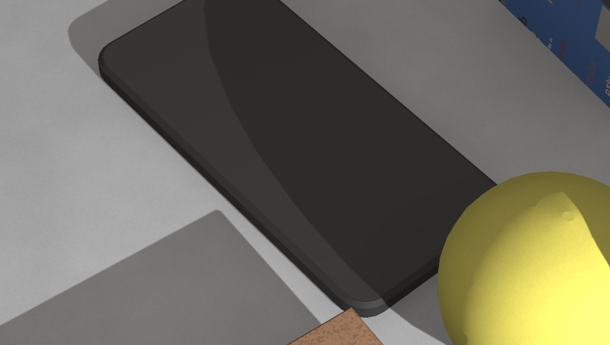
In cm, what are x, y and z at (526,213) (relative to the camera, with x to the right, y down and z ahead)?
(6.1, 1.1, 43.9)

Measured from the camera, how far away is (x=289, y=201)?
51.2 cm

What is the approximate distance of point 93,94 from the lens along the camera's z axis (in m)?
0.551

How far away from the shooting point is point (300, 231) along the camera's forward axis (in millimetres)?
505

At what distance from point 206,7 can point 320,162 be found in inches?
3.21

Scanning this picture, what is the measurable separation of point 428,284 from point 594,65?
0.339 ft

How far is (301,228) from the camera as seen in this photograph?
1.658 feet

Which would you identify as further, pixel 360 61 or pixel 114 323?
pixel 360 61

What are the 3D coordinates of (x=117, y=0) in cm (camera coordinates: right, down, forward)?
(-6.8, -6.3, 57.9)

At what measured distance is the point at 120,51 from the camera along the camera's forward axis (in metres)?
0.552

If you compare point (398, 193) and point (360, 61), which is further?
point (360, 61)

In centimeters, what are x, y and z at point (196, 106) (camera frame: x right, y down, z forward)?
(-3.7, -2.3, 53.7)

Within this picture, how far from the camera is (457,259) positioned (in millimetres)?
448

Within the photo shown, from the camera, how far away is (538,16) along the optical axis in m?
0.562

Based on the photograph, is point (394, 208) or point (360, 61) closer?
point (394, 208)

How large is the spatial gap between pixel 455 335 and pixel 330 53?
138 millimetres

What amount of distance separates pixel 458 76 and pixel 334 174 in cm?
6.8

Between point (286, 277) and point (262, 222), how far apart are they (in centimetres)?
2.0

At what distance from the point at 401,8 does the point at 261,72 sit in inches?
2.54

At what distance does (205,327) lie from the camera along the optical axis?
1.612 feet

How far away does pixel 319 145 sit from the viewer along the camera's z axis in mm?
527
